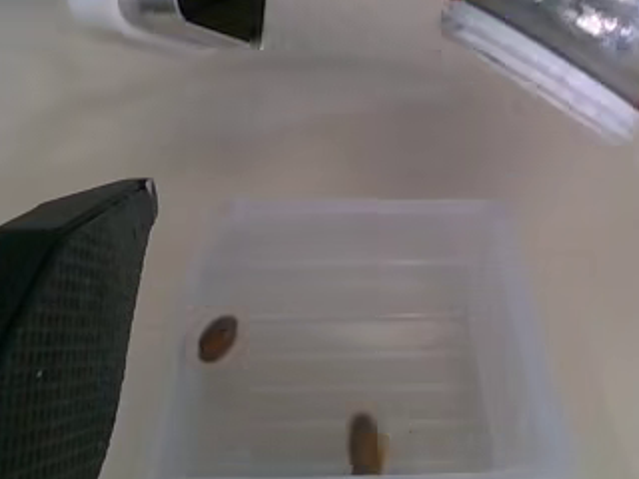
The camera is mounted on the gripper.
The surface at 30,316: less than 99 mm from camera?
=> yes
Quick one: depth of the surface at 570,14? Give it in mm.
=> approx. 133 mm
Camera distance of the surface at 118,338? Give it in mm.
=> approx. 92 mm
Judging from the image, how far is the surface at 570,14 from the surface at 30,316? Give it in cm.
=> approx. 10.4 cm
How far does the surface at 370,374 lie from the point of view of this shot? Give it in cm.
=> approx. 25.6 cm
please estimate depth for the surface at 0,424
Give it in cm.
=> approx. 6.5 cm
